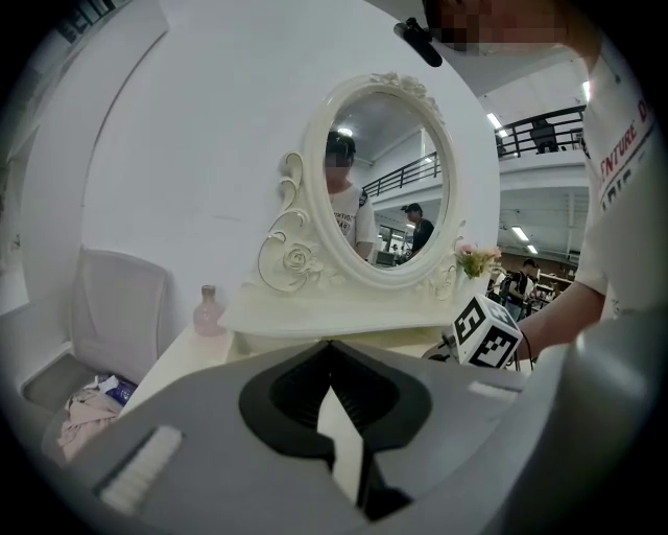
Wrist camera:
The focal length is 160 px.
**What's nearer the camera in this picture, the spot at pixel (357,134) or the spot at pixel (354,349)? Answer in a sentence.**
Between the spot at pixel (357,134) and the spot at pixel (354,349), the one closer to the camera is the spot at pixel (354,349).

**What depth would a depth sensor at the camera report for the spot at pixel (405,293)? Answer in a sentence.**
Measured from the camera, the spot at pixel (405,293) is 45 centimetres away.

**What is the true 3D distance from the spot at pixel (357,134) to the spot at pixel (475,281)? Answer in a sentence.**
Taking depth into account, the spot at pixel (357,134) and the spot at pixel (475,281) are 72 centimetres apart.

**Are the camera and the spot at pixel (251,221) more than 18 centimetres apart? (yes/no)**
yes

